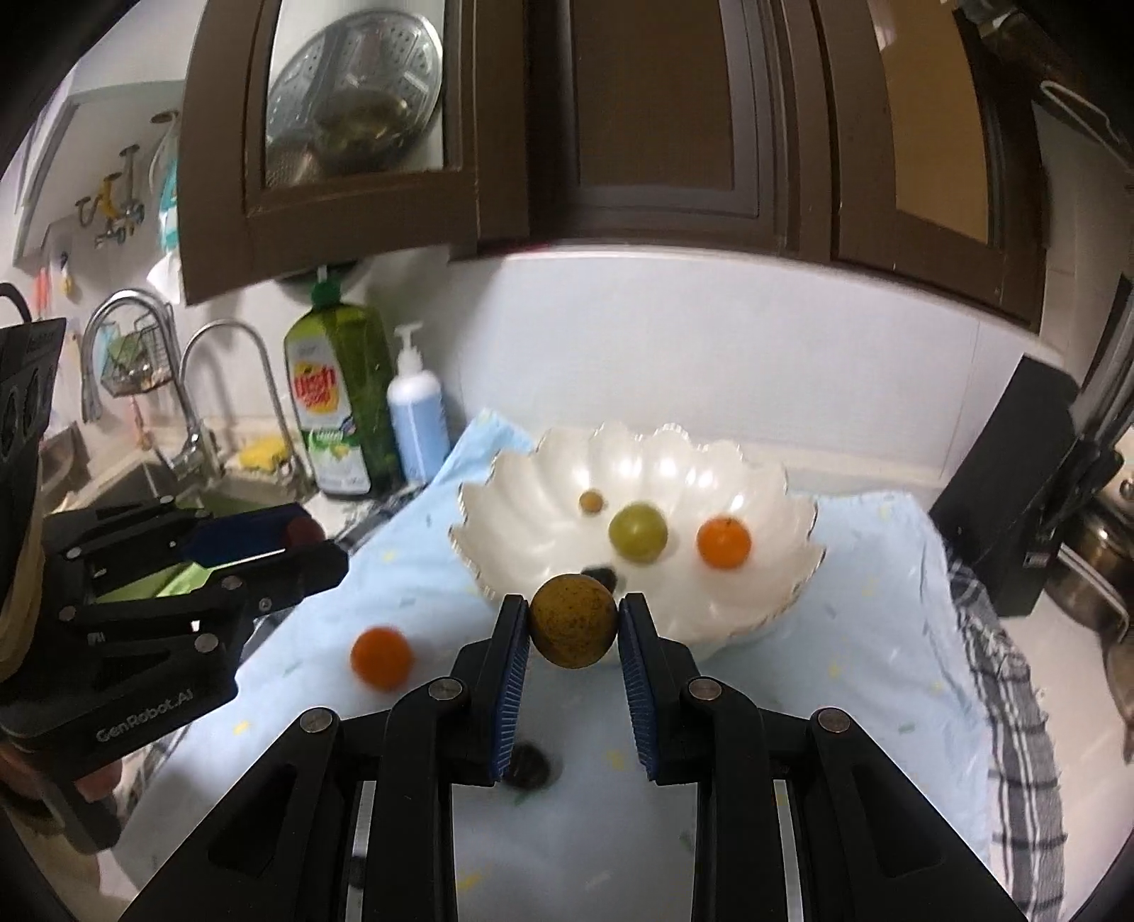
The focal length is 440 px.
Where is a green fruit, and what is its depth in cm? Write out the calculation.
Pixel: (639, 532)
Edges: (618, 512), (660, 554)
Apparent size = √((660 - 618)² + (554 - 512)²) = 59 px
Real size ≈ 4.8 cm
Depth = focal length × real size / apparent size = 440 × 4.8 / 59 = 35.8 cm
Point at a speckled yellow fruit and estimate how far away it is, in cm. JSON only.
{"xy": [573, 622], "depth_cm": 11.2}
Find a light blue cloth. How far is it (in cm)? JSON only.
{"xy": [596, 846], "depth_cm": 17.1}
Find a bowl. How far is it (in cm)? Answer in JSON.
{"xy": [525, 532], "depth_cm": 38.6}
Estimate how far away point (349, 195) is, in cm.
26.6
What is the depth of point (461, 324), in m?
0.449
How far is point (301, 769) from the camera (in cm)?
5.1
